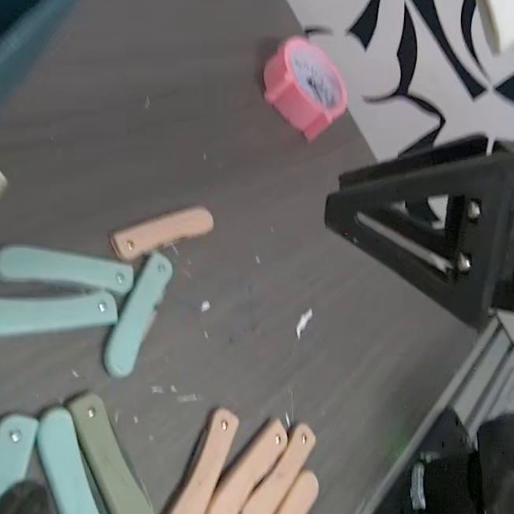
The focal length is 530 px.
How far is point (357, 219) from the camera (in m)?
0.233
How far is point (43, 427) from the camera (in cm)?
32.6
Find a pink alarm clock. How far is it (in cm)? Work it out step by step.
Pixel: (302, 85)
Endpoints: (274, 55), (337, 118)
Apparent size = √((337 - 274)² + (118 - 55)²) = 89 px
True size ≈ 10.2 cm
Distance = focal length × true size / apparent size = 530 × 10.2 / 89 = 60.7 cm
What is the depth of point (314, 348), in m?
0.513
